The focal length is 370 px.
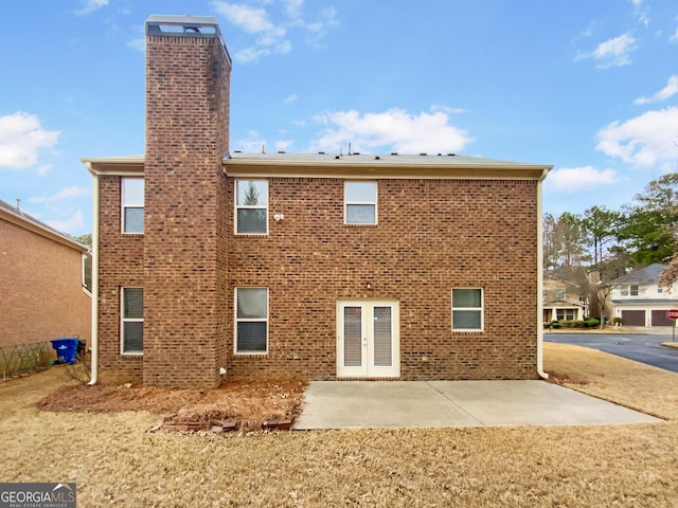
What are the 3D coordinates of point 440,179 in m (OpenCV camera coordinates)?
(2.60, -1.92, 9.48)

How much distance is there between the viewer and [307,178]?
9305 millimetres

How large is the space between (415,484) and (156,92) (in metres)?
9.06

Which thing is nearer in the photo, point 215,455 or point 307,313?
point 215,455

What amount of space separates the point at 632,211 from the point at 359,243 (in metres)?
48.5

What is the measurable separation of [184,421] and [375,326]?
494 centimetres

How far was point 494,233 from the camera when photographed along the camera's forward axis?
374 inches

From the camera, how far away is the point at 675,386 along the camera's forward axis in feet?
30.0

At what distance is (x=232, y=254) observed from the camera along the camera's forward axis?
916 centimetres

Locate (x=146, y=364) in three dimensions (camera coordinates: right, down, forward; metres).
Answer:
(-4.28, 2.46, 8.20)

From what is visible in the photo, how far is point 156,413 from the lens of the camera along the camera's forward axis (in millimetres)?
6625

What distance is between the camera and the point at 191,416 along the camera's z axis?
5.93 m

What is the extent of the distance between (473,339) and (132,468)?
766cm

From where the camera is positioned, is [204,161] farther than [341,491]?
Yes

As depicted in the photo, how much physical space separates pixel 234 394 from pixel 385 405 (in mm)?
3091

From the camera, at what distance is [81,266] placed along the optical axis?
1622cm

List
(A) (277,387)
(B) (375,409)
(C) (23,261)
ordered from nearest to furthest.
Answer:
1. (B) (375,409)
2. (A) (277,387)
3. (C) (23,261)

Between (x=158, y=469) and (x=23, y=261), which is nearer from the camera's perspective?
(x=158, y=469)

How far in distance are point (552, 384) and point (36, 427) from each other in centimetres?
1048

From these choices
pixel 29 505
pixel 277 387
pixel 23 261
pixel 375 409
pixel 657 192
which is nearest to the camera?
pixel 29 505

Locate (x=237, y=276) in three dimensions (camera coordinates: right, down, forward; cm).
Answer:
(-251, 56, 913)

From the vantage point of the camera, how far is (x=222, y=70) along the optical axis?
9172 millimetres

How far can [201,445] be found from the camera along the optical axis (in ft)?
17.2
